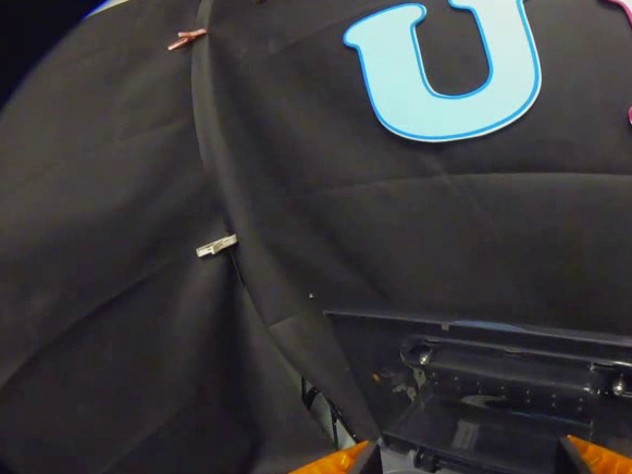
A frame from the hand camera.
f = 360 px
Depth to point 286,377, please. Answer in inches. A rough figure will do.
about 39 inches
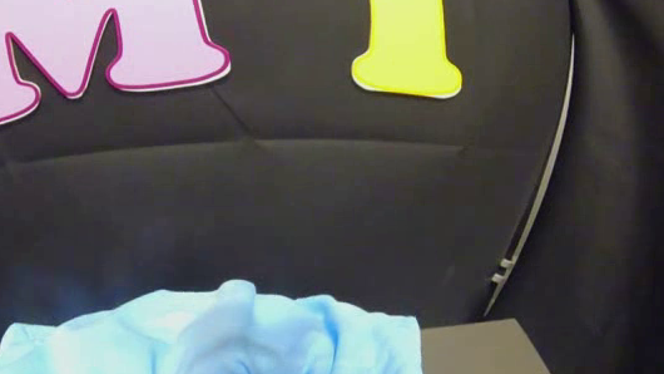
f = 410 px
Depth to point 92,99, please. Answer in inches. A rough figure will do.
about 17 inches
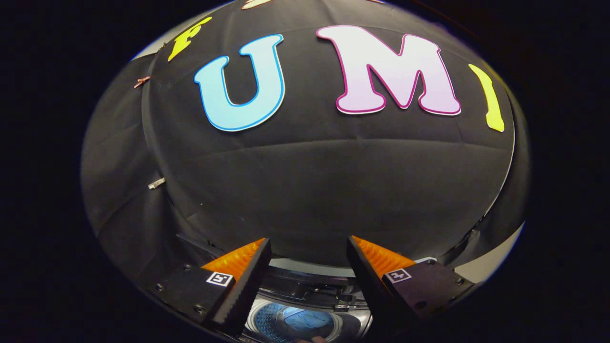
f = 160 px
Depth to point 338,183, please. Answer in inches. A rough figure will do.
about 17 inches
